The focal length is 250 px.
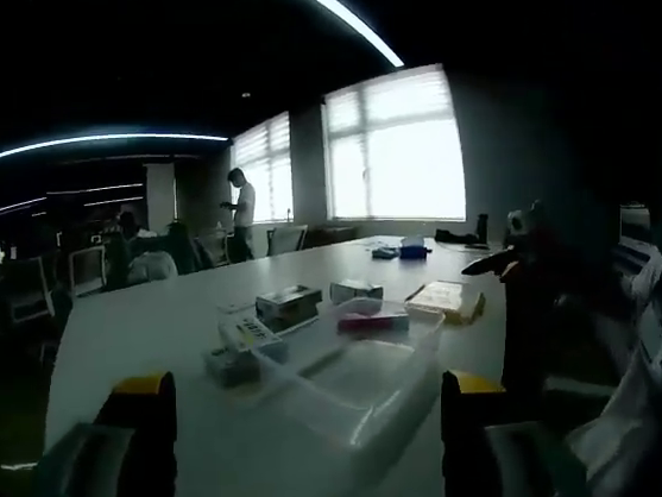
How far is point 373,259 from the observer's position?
1.197m

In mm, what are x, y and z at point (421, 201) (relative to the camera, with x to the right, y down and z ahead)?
(992, -518, 2617)

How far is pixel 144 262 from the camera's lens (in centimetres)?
99.6

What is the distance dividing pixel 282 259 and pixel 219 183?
15.142 feet

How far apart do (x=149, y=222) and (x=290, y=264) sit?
218.97 inches

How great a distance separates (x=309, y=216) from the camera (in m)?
3.610

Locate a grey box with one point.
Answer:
(357, 291)

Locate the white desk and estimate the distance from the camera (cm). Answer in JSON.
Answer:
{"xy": [139, 338], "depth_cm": 39.5}

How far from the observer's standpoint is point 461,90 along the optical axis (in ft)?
6.614

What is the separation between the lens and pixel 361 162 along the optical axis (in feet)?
9.880

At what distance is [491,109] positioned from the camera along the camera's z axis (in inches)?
73.30

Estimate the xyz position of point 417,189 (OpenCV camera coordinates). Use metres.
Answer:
(0.959, -0.650, 2.620)

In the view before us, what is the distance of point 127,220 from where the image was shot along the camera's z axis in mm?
2125

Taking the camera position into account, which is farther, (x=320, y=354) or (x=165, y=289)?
(x=165, y=289)

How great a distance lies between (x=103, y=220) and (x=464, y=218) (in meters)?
6.705

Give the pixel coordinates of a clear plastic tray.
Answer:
(352, 372)

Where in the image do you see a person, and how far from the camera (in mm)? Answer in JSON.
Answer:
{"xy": [243, 209], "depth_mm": 3324}

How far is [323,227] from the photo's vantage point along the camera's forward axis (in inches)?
133.76

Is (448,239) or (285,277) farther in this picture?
(448,239)

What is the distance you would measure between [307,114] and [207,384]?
3.796m

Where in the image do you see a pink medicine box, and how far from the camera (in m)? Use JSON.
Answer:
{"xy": [373, 324], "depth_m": 0.460}

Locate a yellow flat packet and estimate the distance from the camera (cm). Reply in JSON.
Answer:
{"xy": [447, 300], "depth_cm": 54.6}

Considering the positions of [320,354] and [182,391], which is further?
[320,354]
